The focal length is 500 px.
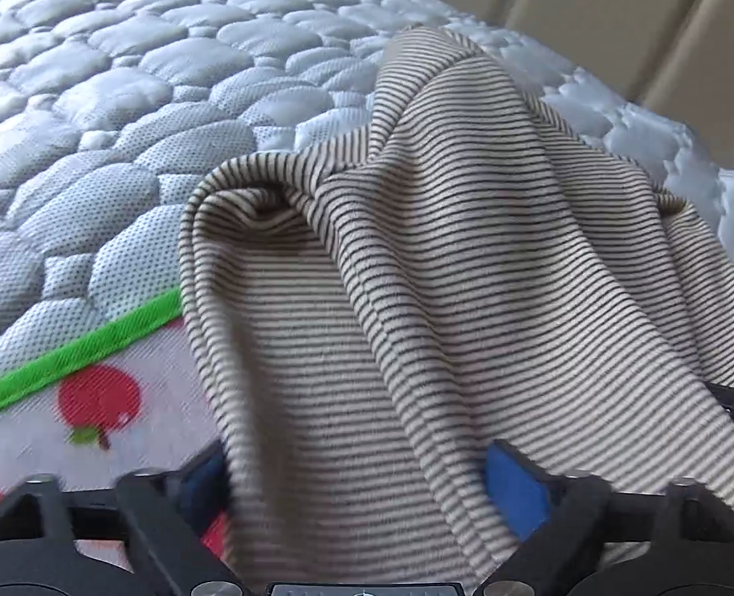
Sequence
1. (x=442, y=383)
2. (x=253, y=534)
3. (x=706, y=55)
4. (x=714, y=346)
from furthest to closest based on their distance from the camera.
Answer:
(x=706, y=55) → (x=714, y=346) → (x=442, y=383) → (x=253, y=534)

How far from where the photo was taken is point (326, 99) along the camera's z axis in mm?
302

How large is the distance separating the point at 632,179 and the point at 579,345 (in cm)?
14.6

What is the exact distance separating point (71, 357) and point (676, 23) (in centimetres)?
61.3

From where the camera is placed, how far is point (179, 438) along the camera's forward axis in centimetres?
14.5

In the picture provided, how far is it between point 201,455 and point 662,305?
217mm

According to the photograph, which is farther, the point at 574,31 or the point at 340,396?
the point at 574,31

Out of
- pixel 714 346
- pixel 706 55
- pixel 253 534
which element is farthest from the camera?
pixel 706 55

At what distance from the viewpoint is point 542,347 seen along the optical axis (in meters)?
0.171

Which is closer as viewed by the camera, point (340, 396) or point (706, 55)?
point (340, 396)

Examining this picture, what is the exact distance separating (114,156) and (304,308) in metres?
0.142

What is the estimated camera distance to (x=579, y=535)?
2.90 inches

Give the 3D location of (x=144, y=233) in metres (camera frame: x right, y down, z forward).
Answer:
(-0.095, -0.029, 0.196)

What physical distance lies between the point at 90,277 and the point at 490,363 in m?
0.159

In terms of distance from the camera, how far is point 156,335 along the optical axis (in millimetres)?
165

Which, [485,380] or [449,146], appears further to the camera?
[449,146]

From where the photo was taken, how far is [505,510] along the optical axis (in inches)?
4.76

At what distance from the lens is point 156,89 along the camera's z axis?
267mm

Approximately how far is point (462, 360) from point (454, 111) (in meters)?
0.116

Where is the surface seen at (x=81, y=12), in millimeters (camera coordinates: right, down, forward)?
(-254, -264, 339)

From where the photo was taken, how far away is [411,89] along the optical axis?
0.224m

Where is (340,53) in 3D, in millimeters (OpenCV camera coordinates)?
(-20, -186, 346)

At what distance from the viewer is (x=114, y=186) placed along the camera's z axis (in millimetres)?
209
